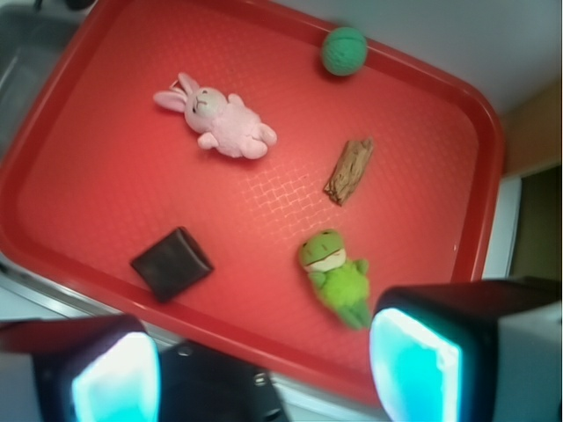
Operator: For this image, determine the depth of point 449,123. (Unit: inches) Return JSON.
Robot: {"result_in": 11.7}
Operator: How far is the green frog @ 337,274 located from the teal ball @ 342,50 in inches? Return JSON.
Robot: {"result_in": 8.2}
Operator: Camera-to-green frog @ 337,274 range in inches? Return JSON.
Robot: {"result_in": 9.4}
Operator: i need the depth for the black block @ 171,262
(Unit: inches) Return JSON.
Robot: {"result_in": 9.2}
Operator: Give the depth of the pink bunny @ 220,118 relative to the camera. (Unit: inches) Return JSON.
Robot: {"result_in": 10.0}
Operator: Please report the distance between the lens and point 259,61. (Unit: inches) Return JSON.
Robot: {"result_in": 11.3}
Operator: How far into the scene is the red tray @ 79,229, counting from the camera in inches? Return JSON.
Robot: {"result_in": 9.8}
